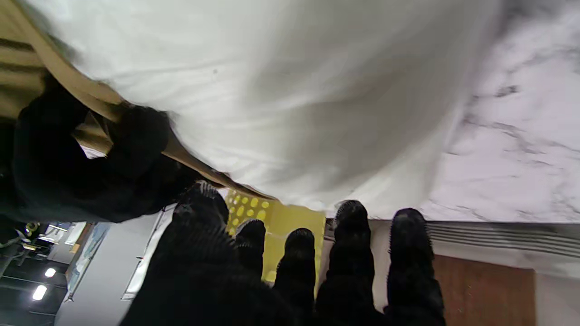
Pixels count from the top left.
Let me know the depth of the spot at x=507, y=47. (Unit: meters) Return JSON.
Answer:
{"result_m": 0.156}
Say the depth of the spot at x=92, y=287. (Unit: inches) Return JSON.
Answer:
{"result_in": 124.3}
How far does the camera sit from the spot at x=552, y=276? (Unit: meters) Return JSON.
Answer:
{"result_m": 0.334}
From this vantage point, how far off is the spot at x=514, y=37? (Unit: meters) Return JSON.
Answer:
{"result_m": 0.150}
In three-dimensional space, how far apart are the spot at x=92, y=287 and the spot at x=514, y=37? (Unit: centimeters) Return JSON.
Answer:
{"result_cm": 428.8}
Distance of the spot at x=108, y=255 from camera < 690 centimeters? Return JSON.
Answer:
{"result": true}
